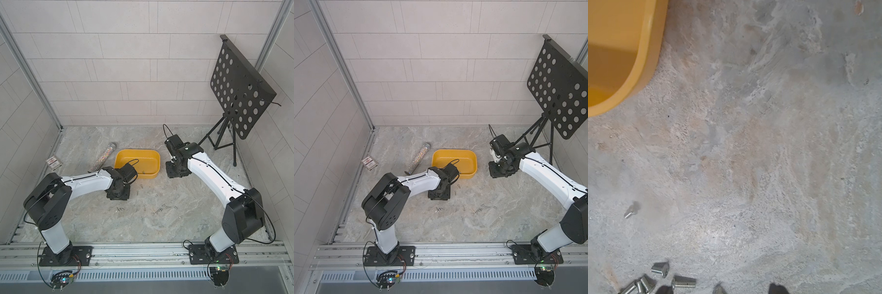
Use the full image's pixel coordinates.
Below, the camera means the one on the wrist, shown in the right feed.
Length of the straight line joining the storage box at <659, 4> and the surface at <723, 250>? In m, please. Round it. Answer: 0.20 m
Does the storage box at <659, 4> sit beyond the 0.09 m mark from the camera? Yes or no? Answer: yes
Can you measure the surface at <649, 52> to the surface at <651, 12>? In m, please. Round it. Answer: 0.02 m
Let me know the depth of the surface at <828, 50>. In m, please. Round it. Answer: 0.22 m
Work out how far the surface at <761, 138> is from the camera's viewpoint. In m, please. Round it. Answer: 0.23 m
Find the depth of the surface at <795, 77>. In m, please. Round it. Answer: 0.22 m
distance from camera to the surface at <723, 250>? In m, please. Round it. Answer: 0.25 m
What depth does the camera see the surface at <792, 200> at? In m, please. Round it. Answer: 0.24 m
